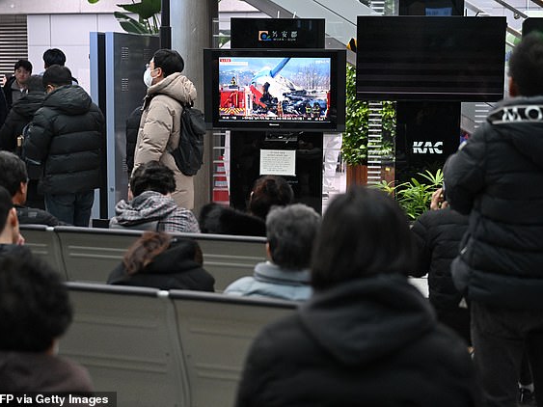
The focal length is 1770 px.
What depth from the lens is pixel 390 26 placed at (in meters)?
13.9

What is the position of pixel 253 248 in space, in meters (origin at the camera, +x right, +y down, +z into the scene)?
(-0.09, 0.21, 8.34)

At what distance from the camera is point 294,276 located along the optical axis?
6.15 metres

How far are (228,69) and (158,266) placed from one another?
291 inches

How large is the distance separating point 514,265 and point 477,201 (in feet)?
1.08

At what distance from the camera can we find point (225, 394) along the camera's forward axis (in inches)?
264

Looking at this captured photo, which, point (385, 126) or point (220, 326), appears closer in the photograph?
point (220, 326)

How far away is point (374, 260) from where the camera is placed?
350cm

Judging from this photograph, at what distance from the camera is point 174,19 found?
708 inches

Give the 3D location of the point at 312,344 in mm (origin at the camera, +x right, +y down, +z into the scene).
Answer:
(80, 273, 3413)

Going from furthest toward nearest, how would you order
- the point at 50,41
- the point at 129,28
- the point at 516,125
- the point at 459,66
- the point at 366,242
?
1. the point at 50,41
2. the point at 129,28
3. the point at 459,66
4. the point at 516,125
5. the point at 366,242

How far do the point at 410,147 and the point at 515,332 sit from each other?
26.6 ft

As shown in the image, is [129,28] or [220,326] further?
[129,28]

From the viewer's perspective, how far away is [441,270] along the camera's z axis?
27.6 ft

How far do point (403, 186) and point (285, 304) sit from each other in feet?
28.5

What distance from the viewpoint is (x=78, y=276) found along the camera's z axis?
8981 millimetres

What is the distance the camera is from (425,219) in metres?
8.53

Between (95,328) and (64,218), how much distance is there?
7016 mm

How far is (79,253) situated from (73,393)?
4.90 m

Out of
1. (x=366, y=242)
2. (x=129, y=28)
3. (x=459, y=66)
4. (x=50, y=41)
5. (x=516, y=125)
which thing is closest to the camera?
(x=366, y=242)

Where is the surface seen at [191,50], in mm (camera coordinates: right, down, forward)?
(-821, -1567, 18102)

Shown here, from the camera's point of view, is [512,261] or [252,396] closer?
[252,396]

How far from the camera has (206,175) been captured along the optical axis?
19.1 m
